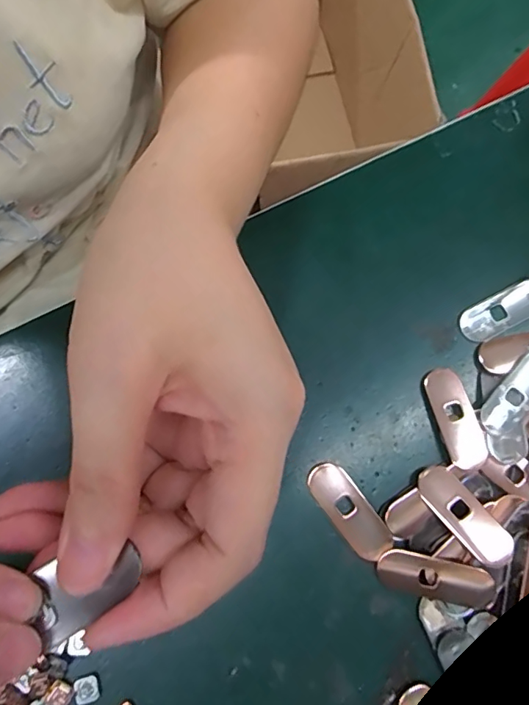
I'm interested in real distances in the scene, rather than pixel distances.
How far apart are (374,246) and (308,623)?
0.191m

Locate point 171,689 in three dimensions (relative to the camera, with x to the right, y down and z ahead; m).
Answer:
(-0.041, 0.148, 0.216)

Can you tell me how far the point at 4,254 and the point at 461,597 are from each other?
0.270 meters

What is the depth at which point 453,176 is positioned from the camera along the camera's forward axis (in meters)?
0.275

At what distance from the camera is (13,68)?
17.1cm

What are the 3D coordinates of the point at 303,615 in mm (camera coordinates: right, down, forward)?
(18, 121, 225)

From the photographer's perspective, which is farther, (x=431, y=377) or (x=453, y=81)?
(x=453, y=81)

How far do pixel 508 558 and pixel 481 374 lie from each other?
0.087 meters

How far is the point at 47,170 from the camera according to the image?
8.25 inches

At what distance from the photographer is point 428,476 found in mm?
233

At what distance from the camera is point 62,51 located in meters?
0.181

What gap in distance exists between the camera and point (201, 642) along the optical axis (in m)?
0.221

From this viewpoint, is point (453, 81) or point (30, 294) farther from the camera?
point (453, 81)

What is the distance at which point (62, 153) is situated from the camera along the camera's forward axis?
0.681ft

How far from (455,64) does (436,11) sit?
0.473ft

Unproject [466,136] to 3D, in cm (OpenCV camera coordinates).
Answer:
(11.4, -12.2, 27.8)

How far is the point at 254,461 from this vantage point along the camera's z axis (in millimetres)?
121

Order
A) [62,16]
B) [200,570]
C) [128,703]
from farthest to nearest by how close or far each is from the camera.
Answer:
1. [128,703]
2. [62,16]
3. [200,570]

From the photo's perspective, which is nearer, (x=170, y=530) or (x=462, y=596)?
(x=170, y=530)

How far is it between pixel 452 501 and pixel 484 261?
0.128 meters

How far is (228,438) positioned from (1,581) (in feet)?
0.218

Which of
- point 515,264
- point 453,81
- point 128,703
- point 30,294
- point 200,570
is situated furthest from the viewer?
point 453,81

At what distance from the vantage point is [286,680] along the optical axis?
0.219m
